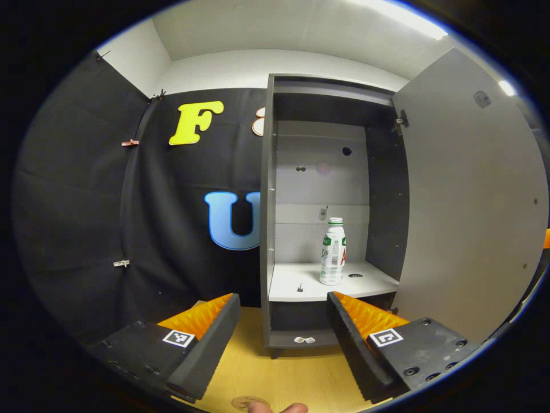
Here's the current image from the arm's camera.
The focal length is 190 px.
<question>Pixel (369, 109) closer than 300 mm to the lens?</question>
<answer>no</answer>
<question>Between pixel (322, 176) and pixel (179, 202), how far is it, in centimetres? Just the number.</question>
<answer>69.9</answer>
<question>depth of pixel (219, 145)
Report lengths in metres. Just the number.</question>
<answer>0.864</answer>
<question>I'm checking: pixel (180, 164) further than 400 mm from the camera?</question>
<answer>yes</answer>
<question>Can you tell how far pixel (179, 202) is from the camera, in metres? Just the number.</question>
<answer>0.841</answer>
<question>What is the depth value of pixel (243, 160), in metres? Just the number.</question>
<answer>0.872</answer>
